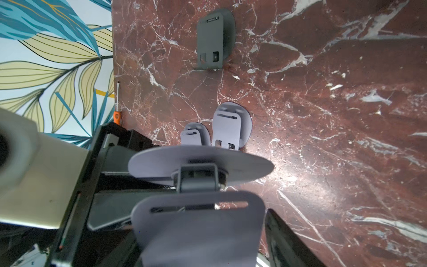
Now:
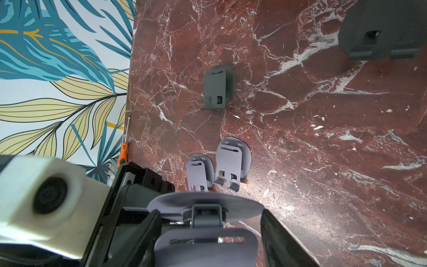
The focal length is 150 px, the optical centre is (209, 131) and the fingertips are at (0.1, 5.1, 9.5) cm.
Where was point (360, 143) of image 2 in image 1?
[387, 105]
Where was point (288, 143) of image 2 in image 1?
[296, 107]
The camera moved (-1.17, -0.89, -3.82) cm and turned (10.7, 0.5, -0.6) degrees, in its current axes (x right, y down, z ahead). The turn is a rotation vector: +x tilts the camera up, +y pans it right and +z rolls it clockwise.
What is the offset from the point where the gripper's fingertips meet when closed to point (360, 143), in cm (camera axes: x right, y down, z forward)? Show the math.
Same point in image 1: (387, 105)
Lens distortion: small
With the camera's turn undone = (387, 105) rotated by (-10.7, -0.5, 0.6) degrees = (382, 135)
Disparity in x = 382 - 360 = 22 px
Pixels from centre = 382 - 209 = 173 px
Depth = (focal length * move right - pixels from centre * move ahead) / disparity = (150 * (-1.17) - 173 * (-3.82)) / 22 = (-175.5 - (-660.86)) / 22 = 485.36 / 22 = 22.1 cm
Right of the camera: about 22.2 cm
Down from the camera: about 1.6 cm
Offset = (right, down, depth) - fingertips = (22.2, 1.6, 22.1) - (0.1, 5.1, 9.5) = (22.1, -3.5, 12.6) cm
Would closing now pinch that exact spot? no
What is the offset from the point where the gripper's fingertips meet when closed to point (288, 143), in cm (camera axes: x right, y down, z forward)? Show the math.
Same point in image 1: (296, 107)
Lens distortion: small
With the camera's turn undone = (296, 107) rotated by (-10.7, -0.5, 0.6) degrees = (293, 136)
Disparity in y = 136 - 143 = -7 px, too small to triangulate
Depth: about 26.6 cm
Right of the camera: about 14.0 cm
Down from the camera: about 1.9 cm
Offset = (right, down, depth) - fingertips = (14.0, 1.9, 26.6) - (0.1, 5.1, 9.5) = (13.9, -3.2, 17.1) cm
Would closing now pinch that exact spot? no
